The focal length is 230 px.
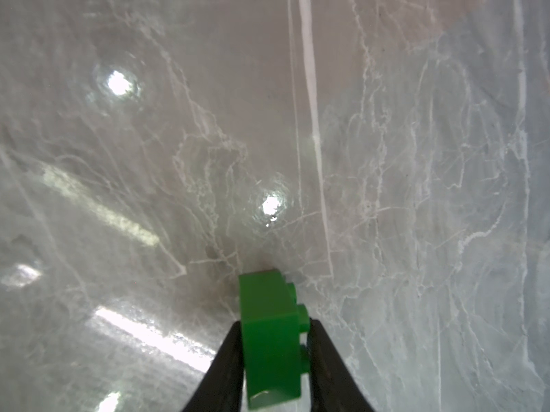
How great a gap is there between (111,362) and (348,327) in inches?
4.31

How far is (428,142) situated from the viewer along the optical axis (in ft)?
0.39

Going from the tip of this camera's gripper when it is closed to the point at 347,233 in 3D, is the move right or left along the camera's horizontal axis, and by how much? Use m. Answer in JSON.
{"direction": "right", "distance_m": 0.034}

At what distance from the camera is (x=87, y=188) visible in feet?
0.28

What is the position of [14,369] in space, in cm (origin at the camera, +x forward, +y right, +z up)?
(8.9, -9.8, -5.8)

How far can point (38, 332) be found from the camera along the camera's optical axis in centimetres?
8.9

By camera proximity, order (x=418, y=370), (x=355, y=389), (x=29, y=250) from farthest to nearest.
(x=418, y=370)
(x=29, y=250)
(x=355, y=389)

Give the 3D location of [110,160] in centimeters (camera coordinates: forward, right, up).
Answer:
(8.6, -6.1, 1.6)

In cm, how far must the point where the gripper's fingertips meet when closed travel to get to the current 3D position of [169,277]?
5.0

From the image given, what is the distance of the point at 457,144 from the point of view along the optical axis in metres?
0.12

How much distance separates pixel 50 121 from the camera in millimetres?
80

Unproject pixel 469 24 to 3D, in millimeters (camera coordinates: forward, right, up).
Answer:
(113, 98, 85)

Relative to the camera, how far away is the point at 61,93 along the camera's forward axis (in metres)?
0.08

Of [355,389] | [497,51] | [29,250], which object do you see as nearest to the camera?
[355,389]

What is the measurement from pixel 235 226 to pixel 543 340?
23.8cm

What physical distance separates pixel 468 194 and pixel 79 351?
200 mm

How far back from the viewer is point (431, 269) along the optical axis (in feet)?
0.43

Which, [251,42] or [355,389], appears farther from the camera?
[251,42]

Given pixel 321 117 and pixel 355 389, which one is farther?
pixel 321 117

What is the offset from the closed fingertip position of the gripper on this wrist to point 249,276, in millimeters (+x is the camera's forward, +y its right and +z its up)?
(6, -13, 20)

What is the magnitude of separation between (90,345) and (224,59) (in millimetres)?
119

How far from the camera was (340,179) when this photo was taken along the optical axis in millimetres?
109

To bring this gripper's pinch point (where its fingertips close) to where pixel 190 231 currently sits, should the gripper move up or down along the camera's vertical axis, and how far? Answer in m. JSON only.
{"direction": "up", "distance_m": 0.039}

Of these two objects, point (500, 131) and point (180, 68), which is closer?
point (180, 68)

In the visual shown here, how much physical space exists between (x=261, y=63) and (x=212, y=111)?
2.7 cm

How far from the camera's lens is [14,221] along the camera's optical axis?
3.23 inches

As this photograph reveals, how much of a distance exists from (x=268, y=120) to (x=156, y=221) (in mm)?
60
